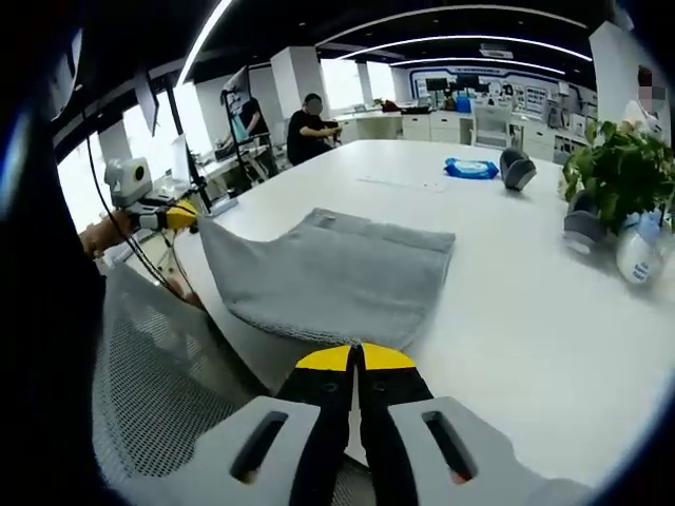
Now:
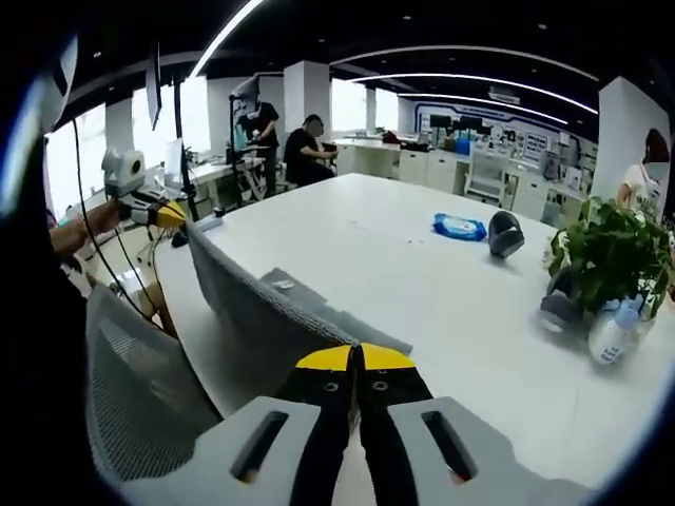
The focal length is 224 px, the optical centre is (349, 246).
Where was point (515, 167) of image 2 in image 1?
[518, 118]
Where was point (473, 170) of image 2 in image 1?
[476, 125]
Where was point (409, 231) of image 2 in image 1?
[422, 177]
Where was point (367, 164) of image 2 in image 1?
[372, 136]
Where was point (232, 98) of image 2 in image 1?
[225, 93]
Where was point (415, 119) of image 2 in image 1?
[411, 86]
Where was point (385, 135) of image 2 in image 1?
[384, 105]
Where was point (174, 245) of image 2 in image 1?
[192, 232]
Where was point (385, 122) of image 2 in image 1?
[382, 94]
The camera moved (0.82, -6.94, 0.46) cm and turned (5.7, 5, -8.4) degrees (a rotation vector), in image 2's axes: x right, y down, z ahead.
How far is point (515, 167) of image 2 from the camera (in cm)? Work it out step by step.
Same point in image 1: (518, 118)
Lens distortion: too large to triangulate
Depth by eye ≈ 213.0 cm
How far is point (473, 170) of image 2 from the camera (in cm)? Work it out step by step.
Same point in image 1: (476, 125)
Lens distortion: too large to triangulate
Depth by eye ≈ 229.7 cm
